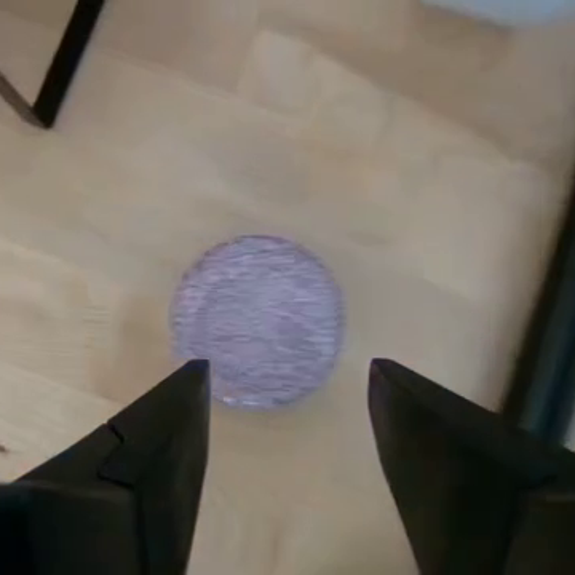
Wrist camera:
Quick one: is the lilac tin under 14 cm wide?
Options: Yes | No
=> Yes
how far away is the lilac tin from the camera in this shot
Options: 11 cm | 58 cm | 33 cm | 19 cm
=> 19 cm
